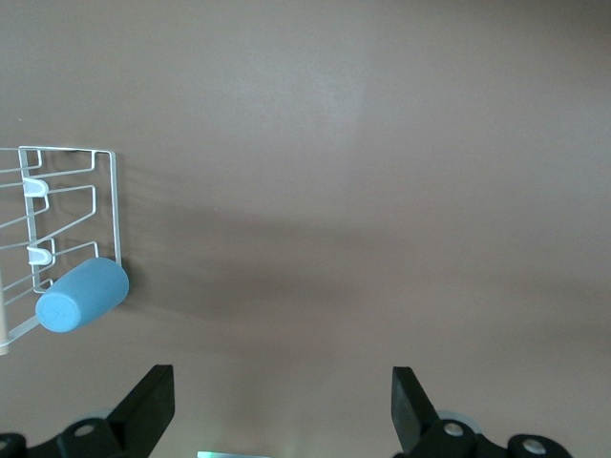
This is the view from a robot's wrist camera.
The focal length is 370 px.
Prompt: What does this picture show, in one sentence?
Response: Two black gripper fingers reach in from the bottom edge over a plain greyish surface, with a white wire rack and a blue cup-like object at the left.

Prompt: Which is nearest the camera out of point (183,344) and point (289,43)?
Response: point (289,43)

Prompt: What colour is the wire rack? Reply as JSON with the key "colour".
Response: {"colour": "white"}

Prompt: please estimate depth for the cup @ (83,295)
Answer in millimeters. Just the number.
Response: 458

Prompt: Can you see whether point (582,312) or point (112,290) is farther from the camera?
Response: point (582,312)

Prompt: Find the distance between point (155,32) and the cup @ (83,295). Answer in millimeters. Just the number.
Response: 365

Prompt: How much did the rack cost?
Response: Can't tell from the photo.

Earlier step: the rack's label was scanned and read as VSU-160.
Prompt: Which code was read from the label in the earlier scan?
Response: The label was read as VSU-160.

